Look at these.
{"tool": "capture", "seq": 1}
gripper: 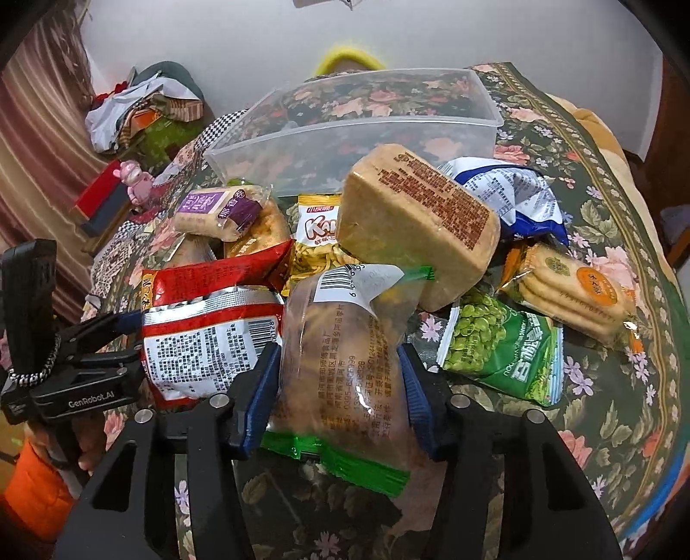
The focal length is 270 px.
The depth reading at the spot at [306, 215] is 176 millimetres.
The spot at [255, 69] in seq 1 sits 1064 millimetres from the camera.
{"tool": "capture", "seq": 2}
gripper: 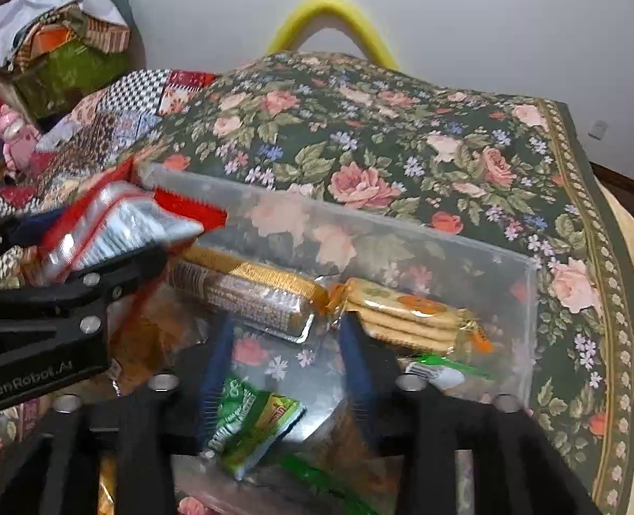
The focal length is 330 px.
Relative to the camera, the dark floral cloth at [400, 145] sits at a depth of 323 millimetres.
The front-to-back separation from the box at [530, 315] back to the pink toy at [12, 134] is 418 millimetres.
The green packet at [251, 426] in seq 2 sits 165 millimetres from the camera.
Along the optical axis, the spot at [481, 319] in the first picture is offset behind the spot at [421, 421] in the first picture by 37 millimetres.
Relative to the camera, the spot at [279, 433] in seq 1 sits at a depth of 93 millimetres.
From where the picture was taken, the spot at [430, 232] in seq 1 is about 103 millimetres away.
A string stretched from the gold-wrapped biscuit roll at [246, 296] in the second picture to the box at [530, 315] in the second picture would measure 156 millimetres.
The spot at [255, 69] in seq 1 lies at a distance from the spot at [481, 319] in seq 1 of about 1633 millimetres.
